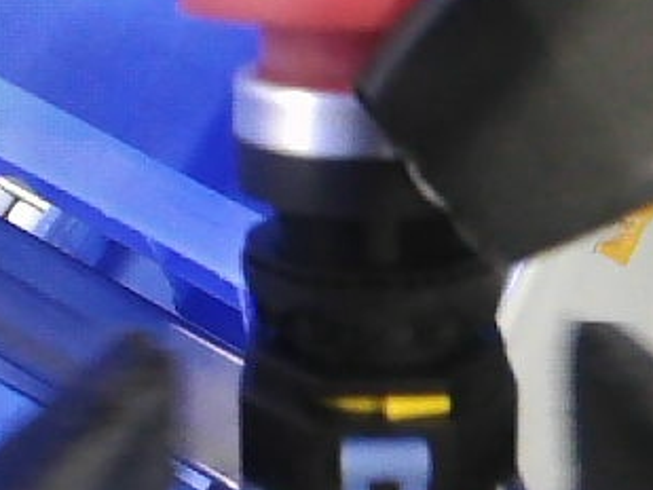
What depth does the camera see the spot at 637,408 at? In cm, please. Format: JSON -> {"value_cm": 9.8}
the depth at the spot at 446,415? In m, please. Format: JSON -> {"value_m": 0.109}
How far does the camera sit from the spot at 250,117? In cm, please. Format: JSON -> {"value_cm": 10.4}
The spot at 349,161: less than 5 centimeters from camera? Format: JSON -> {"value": false}
